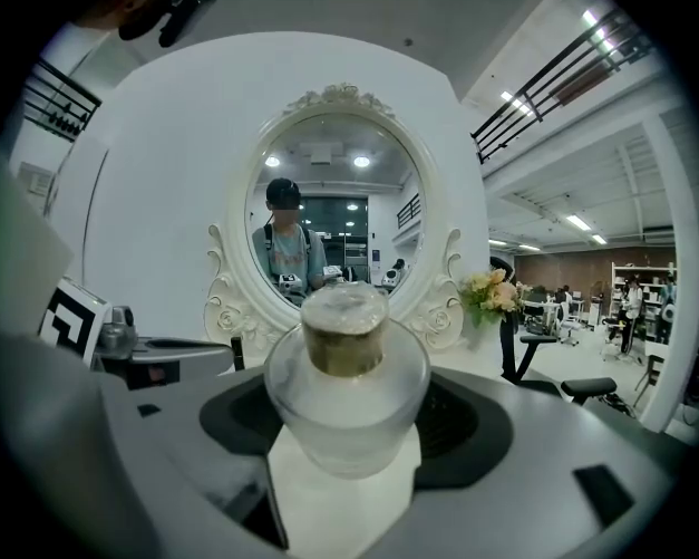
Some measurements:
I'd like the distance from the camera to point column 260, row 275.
Roughly 358 millimetres from the viewpoint.
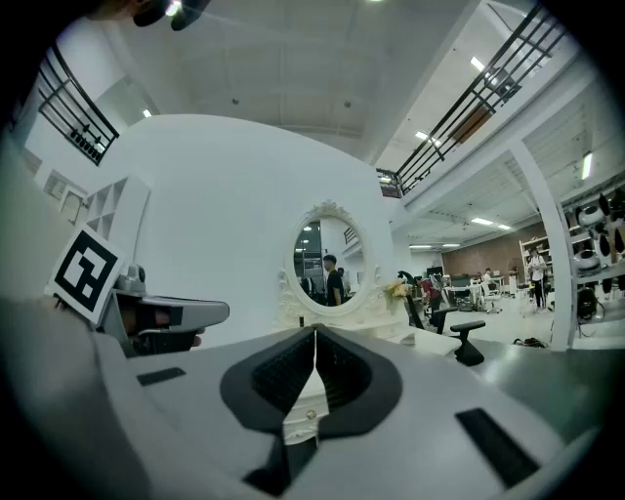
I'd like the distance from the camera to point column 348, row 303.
Roughly 834 millimetres from the viewpoint.
